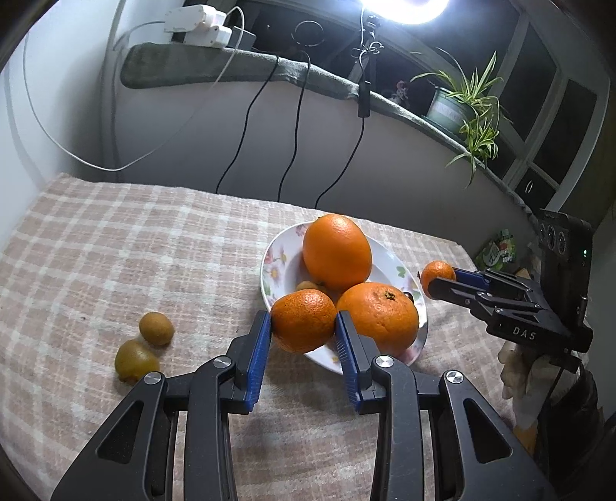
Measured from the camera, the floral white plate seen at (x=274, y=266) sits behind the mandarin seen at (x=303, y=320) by 97 millimetres.
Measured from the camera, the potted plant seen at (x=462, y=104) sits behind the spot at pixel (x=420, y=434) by 341 millimetres.
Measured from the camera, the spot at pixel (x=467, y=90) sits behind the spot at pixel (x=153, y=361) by 271 millimetres.
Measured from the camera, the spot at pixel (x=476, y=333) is 281 millimetres away.
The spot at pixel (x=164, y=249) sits 209 millimetres from the camera.
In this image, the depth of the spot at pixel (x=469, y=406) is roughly 52 millimetres.
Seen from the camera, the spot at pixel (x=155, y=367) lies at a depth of 126 millimetres.
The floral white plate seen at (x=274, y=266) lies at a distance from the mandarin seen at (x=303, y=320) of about 102 millimetres.
